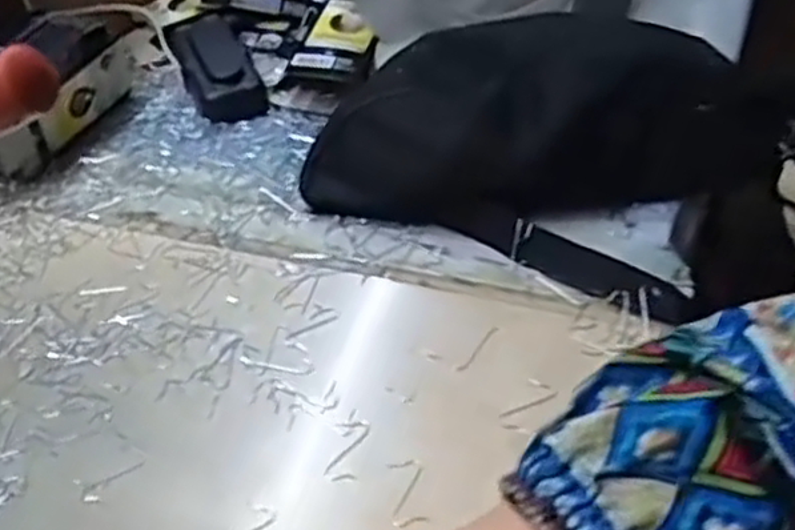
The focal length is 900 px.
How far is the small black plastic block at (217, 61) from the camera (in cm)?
67.4
